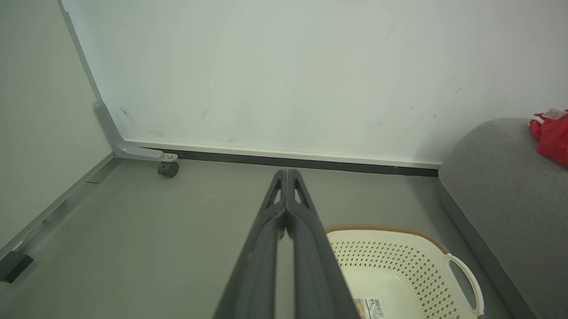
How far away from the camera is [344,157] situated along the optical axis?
2.628ft

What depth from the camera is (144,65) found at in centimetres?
62.2

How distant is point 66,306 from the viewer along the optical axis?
42.8 cm

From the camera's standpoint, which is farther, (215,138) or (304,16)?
(215,138)

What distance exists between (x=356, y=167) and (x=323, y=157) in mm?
145

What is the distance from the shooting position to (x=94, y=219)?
1.968 feet

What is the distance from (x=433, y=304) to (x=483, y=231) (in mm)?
233

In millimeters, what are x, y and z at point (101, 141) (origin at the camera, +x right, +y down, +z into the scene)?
(-598, -92, 676)

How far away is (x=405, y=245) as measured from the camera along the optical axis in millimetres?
502

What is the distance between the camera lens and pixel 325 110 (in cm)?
70.0

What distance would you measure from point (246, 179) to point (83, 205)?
1.661 feet

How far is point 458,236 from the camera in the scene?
2.100ft

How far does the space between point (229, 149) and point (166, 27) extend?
40.1cm

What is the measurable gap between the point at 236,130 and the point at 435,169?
770 mm

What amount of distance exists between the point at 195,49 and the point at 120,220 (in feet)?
1.770

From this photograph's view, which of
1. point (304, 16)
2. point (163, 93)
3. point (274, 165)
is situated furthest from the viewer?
point (274, 165)

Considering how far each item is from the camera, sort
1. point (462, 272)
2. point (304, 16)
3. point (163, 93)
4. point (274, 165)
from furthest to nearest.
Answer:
1. point (274, 165)
2. point (163, 93)
3. point (304, 16)
4. point (462, 272)

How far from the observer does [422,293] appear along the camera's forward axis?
0.486 metres

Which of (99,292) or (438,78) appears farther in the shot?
(438,78)

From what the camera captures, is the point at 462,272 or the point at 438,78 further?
the point at 438,78

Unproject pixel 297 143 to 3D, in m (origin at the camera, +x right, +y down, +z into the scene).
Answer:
(0.047, -0.093, 0.781)

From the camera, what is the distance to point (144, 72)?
63.6 centimetres

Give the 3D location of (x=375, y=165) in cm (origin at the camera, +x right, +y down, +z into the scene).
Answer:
(34.8, -1.3, 82.6)
